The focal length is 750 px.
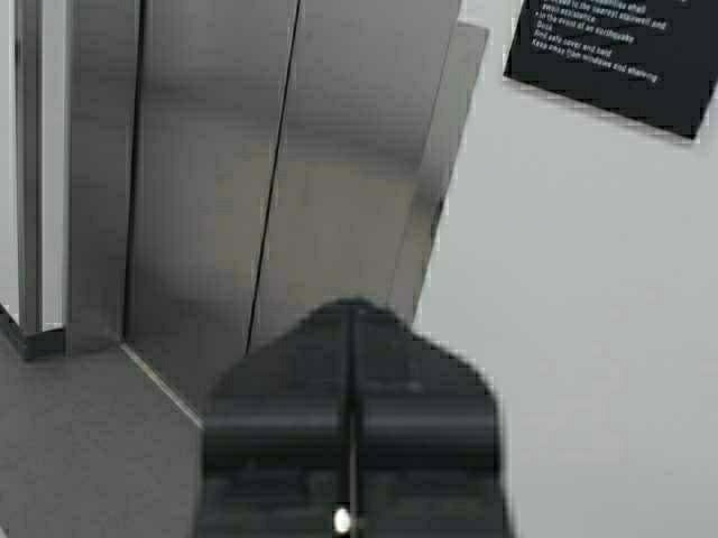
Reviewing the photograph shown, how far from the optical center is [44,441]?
169.6 centimetres

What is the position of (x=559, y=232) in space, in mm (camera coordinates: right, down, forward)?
(209, -60, 777)

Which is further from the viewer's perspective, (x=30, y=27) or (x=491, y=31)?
(x=30, y=27)

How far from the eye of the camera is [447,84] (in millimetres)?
844

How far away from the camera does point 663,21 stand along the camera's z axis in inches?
25.88

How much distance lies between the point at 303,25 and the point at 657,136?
834 millimetres

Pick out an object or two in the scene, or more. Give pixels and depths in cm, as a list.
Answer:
- black notice sign (610, 50): 69.6 cm
- elevator doors (223, 167): 161.0 cm

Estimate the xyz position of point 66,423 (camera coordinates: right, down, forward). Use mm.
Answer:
(-692, 317, 1763)

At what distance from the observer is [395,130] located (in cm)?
123.9

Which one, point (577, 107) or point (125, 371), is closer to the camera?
point (577, 107)

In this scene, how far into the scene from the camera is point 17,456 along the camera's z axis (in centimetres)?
163.8

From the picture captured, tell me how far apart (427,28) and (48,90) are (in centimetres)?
97.1

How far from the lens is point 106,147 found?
5.849 feet

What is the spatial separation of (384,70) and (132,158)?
2.856 feet

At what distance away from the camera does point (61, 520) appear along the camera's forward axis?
4.953 ft

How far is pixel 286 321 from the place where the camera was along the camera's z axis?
5.102ft

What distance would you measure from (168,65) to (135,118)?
0.203 m

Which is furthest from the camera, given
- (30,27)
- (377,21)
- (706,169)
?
(30,27)
